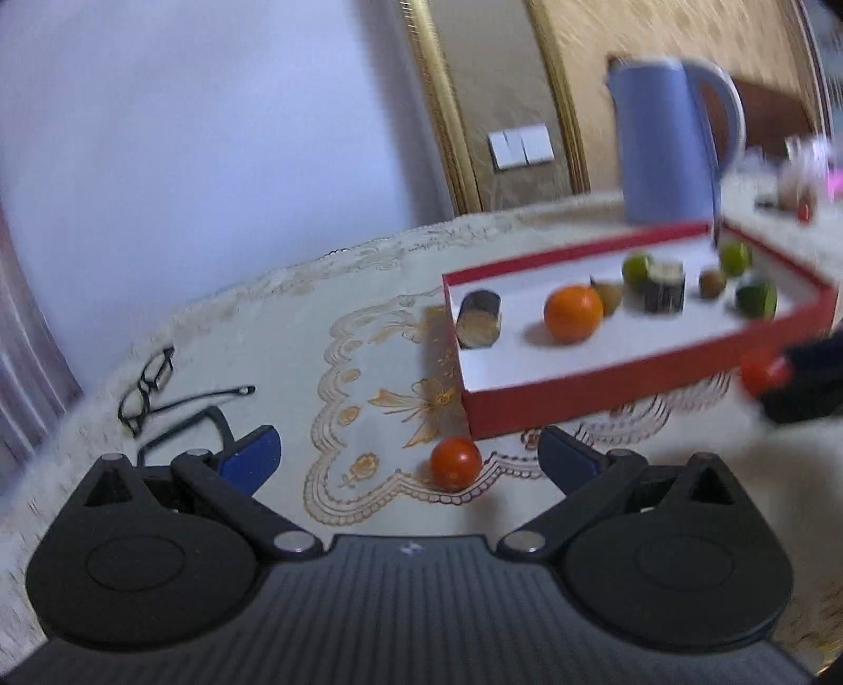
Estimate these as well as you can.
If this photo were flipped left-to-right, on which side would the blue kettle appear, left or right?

Left

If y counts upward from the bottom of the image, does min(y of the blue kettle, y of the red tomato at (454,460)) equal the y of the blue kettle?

No

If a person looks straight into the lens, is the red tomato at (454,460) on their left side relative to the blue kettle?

No

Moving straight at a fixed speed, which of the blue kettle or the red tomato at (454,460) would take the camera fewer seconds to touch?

The red tomato

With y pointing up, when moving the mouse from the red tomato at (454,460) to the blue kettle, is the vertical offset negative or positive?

Positive

